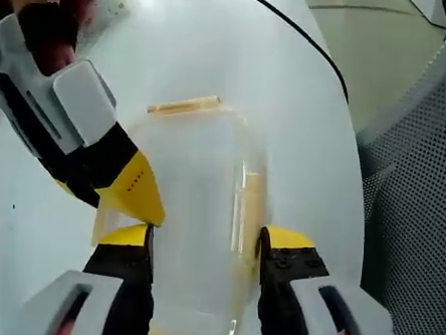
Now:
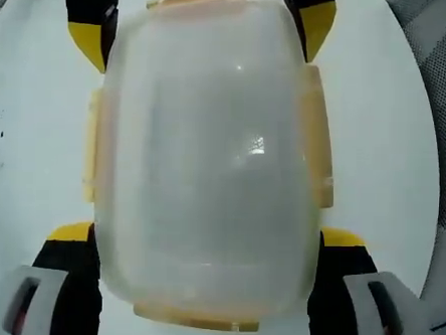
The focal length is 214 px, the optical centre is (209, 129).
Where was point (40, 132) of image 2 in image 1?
[37, 224]
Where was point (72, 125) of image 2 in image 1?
[55, 233]
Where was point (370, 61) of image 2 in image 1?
hidden
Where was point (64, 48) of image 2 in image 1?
hidden
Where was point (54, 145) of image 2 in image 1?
[45, 239]
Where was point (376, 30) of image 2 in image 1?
[312, 207]
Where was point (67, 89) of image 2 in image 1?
[54, 203]
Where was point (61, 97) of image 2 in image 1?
[50, 207]
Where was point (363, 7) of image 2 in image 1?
[308, 171]
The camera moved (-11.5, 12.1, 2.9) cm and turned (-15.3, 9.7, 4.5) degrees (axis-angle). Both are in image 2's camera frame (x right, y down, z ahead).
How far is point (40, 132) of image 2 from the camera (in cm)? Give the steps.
In image 1: (37, 224)
Lens distortion: too large to triangulate
Estimated depth ≈ 21.0 cm
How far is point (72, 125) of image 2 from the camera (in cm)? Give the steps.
In image 1: (55, 233)
Lens distortion: too large to triangulate
Estimated depth ≈ 19.8 cm
